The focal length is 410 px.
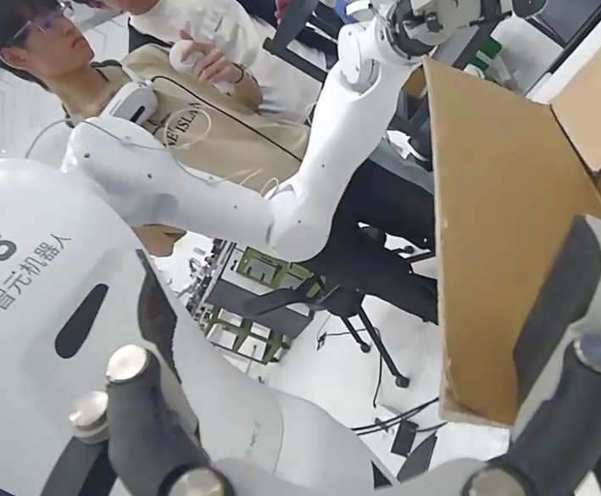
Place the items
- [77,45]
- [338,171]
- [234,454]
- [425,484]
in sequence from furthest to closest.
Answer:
[77,45]
[338,171]
[234,454]
[425,484]

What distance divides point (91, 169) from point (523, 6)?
1.654 feet

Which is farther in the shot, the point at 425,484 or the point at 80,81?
the point at 80,81

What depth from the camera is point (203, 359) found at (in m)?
0.49

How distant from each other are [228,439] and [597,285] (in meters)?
0.46

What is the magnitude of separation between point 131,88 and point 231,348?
103.59 inches

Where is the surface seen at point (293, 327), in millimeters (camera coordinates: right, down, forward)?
(-50, 641, 3217)

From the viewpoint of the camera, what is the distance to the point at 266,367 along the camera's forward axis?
3370mm

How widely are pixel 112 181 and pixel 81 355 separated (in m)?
0.24

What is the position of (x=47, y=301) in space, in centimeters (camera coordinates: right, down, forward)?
(-19.0, 4.2, 34.5)

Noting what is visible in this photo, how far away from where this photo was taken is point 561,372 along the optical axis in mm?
68

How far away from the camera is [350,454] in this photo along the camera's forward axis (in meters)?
0.56

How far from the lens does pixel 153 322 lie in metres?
0.10

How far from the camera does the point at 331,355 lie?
2.51 meters

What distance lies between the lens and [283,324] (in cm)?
320.7

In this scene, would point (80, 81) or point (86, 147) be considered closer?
point (86, 147)

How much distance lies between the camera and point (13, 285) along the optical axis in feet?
1.09

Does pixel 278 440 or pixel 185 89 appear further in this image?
pixel 185 89

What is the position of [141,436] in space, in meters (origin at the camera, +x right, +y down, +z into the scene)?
(-0.026, 0.032, 0.076)

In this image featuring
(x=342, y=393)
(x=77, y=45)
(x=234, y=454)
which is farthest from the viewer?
(x=342, y=393)

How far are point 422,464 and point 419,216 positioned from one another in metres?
0.57

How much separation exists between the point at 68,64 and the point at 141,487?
104.1 centimetres

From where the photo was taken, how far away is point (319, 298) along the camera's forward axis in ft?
5.98
